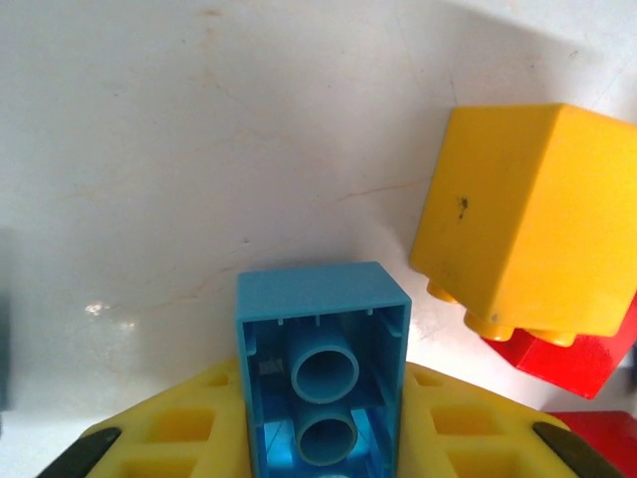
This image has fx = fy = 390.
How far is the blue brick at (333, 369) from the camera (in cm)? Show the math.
Physical size ≈ 2.9 cm
Endpoints: (242, 369), (403, 369)
Size in the image = 403 - 242 = 161 px
Distance = focal length · physical size / size in the image = 390 · 2.9 / 161 = 7.0 cm
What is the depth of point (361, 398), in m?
0.078
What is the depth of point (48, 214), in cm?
7.6
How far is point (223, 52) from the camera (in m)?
0.074
